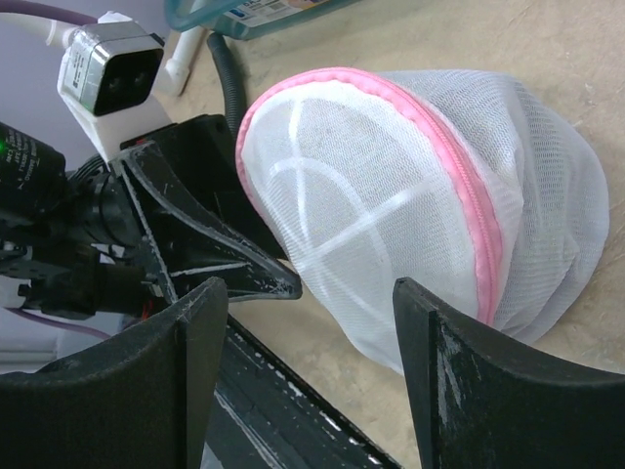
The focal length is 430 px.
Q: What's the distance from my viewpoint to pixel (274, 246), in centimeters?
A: Depth: 29.2 cm.
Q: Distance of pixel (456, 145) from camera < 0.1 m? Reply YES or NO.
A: NO.
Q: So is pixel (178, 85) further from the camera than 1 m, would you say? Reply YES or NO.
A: NO.
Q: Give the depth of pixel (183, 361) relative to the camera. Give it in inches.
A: 3.9 in.
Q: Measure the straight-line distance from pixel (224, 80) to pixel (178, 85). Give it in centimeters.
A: My estimate is 15.0 cm.
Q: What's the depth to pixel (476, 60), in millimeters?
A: Roughly 300 mm from the viewpoint.
